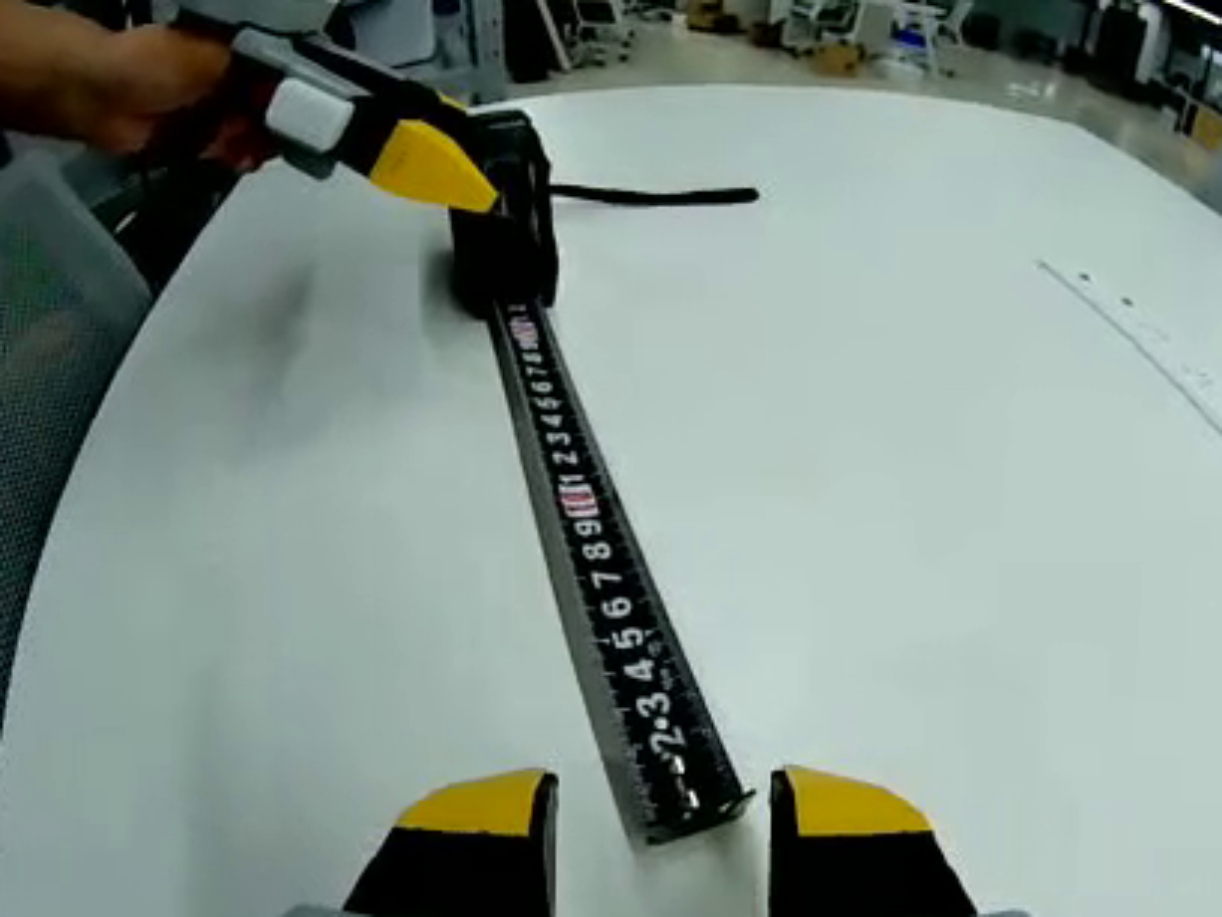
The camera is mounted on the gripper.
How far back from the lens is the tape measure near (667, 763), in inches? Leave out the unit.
5.3
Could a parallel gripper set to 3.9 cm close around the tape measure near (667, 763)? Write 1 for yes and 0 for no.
1
